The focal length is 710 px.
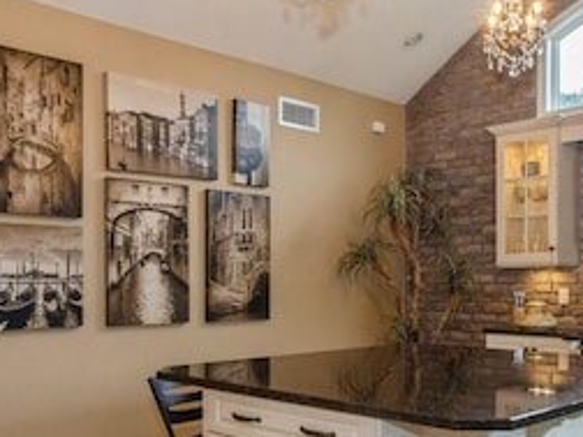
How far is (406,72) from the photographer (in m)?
6.40

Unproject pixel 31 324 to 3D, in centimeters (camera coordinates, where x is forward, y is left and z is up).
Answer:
(418, 151, -63)

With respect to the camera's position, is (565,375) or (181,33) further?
(181,33)

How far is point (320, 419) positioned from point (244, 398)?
38 centimetres

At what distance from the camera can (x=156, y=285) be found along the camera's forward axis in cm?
478

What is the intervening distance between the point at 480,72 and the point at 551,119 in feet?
3.26

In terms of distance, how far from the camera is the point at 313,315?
5856 mm

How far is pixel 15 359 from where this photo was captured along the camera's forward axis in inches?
163

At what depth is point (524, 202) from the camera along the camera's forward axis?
18.6 feet

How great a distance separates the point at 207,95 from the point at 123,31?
71 cm

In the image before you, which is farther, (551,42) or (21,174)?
(551,42)

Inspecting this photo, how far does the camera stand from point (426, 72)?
21.4ft

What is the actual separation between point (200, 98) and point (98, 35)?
80 centimetres

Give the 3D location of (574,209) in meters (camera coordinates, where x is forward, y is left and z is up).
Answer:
(5.54, -2.24, 0.06)

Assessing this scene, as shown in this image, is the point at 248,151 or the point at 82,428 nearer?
the point at 82,428

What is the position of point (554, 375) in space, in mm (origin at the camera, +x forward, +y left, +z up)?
(2600, -994, -597)

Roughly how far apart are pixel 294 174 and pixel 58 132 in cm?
199

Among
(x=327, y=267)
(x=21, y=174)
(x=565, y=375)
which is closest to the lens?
(x=565, y=375)

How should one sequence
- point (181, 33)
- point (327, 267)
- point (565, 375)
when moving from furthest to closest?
1. point (327, 267)
2. point (181, 33)
3. point (565, 375)

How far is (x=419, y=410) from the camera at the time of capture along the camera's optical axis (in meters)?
1.89

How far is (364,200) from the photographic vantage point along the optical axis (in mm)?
6309

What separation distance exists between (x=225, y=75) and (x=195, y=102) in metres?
0.38

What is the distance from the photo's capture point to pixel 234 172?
5292 mm
